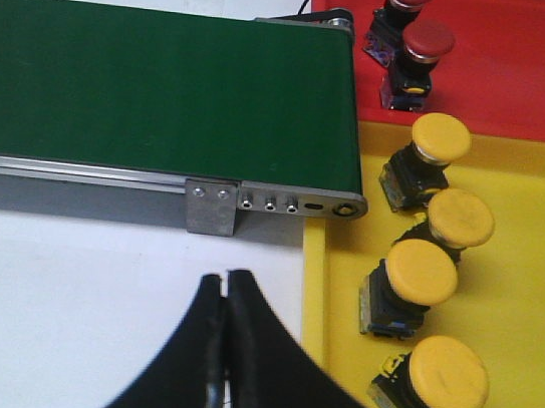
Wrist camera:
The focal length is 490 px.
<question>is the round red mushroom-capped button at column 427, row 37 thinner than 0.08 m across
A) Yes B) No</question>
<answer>A)</answer>
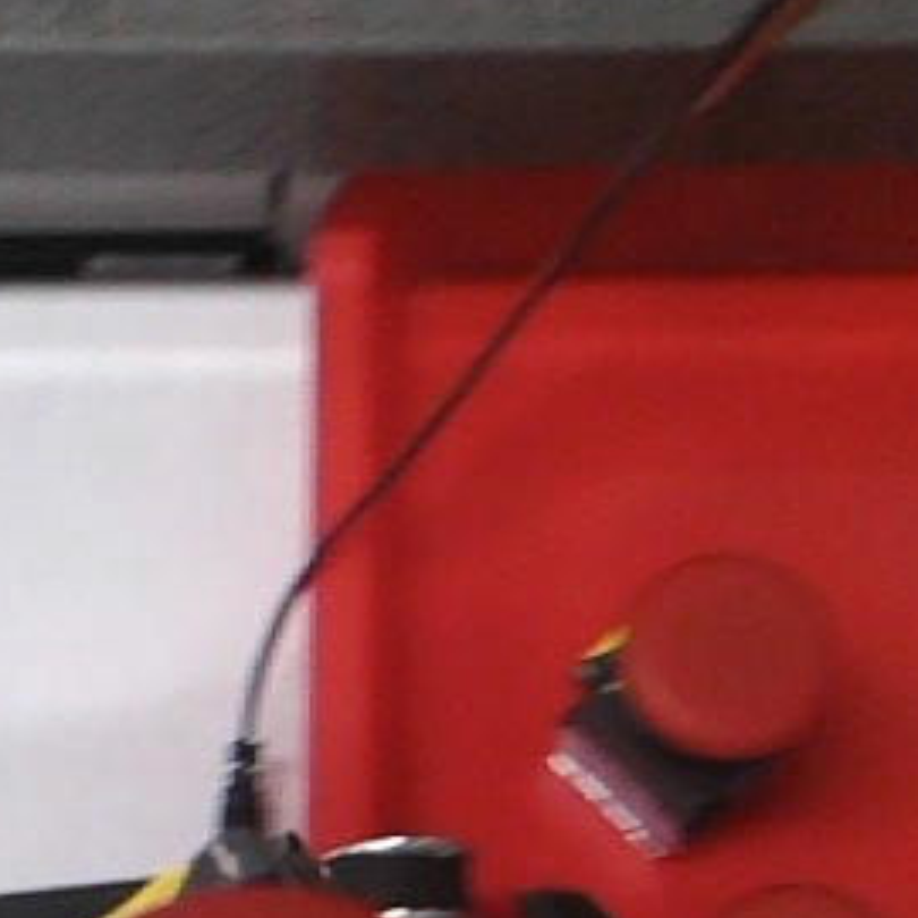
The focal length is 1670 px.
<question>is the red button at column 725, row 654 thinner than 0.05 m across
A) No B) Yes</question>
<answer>B)</answer>
